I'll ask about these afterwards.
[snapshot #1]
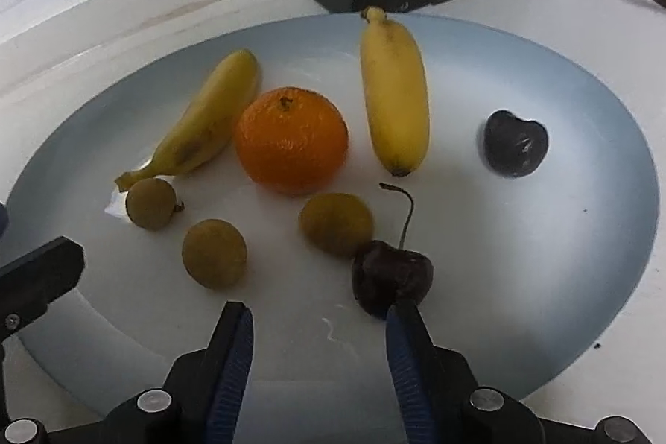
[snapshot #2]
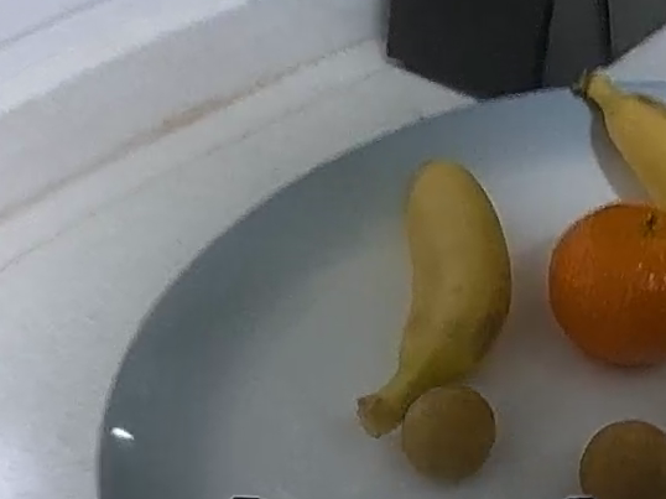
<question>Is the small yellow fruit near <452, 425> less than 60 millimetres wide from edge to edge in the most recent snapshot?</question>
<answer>yes</answer>
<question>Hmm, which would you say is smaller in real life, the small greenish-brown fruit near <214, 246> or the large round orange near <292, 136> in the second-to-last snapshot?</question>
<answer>the small greenish-brown fruit</answer>
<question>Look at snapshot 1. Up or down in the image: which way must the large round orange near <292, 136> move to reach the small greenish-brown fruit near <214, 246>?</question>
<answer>down</answer>
